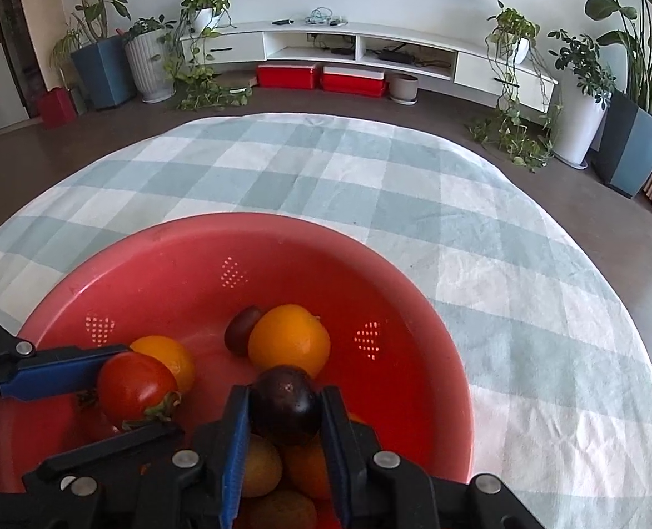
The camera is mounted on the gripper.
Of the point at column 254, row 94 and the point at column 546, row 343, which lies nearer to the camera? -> The point at column 546, row 343
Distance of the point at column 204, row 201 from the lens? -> 11.2 inches
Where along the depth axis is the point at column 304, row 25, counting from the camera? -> 61.7 inches
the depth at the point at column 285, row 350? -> 5.8 inches
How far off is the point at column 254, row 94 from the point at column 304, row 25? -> 20.9 inches
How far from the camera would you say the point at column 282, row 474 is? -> 4.6 inches
